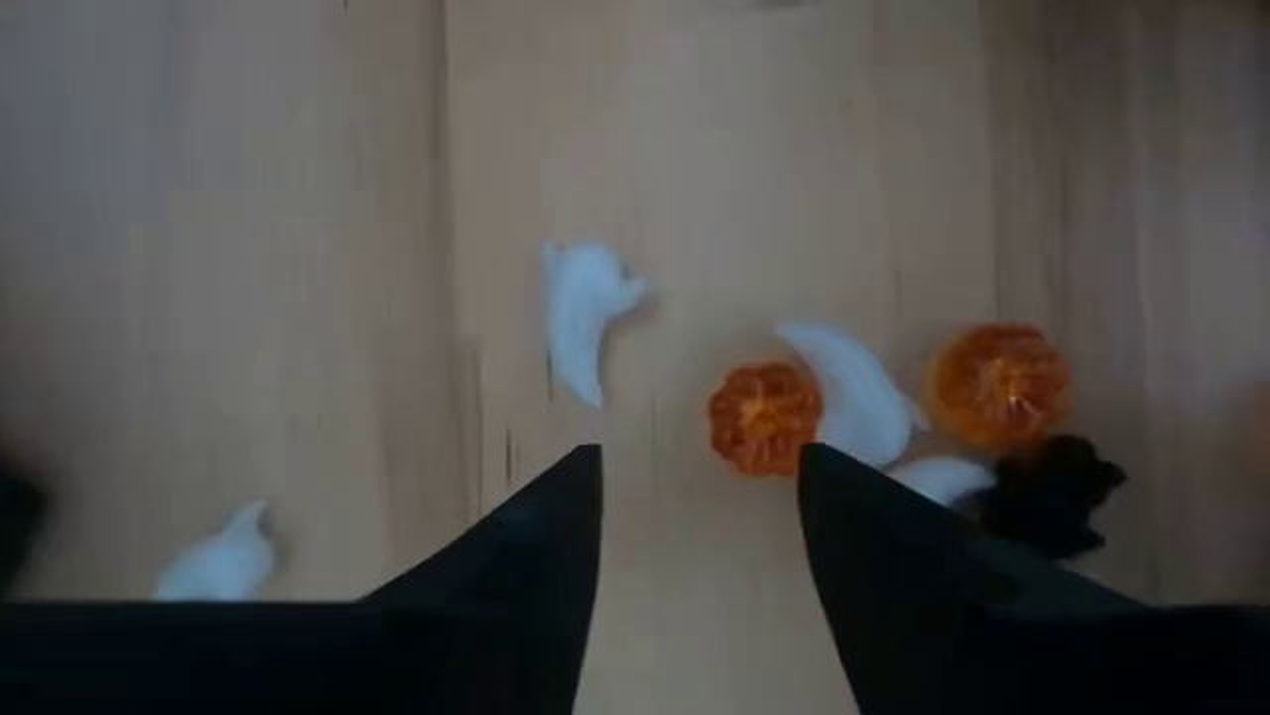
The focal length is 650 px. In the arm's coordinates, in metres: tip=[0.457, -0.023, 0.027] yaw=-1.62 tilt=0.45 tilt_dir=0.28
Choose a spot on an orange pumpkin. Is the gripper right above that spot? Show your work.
Orange pumpkin: at (999, 386)
Spot straight below the gripper: (708, 455)
Gap right in the image: about 0.055 m
Gap up in the image: about 0.015 m
Image right, in the arm's axes = (cos(yaw), sin(yaw)) = (cos(-1.62), sin(-1.62)) = (-0.049, -0.999)
Image up, in the arm's axes = (-sin(yaw), cos(yaw)) = (0.999, -0.049)
Move = gap right * image right + gap up * image up = 0.055 * (-0.049, -0.999) + 0.015 * (0.999, -0.049) = (0.012, -0.056) m
Goal = tip + move = (0.457, -0.023) + (0.012, -0.056) = (0.469, -0.079) m
Length of the move = sqrt(0.012^2 + (-0.056)^2) = 0.057 m
Lined up (within 0.02 m)? 0.057 >= 0.02, so no
